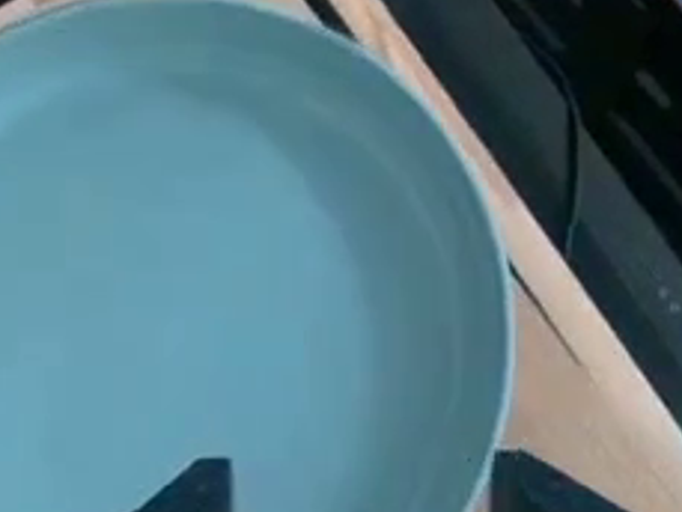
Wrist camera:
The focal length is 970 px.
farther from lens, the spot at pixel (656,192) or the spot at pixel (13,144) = spot at pixel (656,192)
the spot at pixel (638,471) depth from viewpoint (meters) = 0.40
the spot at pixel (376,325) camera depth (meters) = 0.24
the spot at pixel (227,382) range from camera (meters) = 0.25
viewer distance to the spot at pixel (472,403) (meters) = 0.23
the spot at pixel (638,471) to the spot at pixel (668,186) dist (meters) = 0.82
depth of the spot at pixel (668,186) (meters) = 1.16
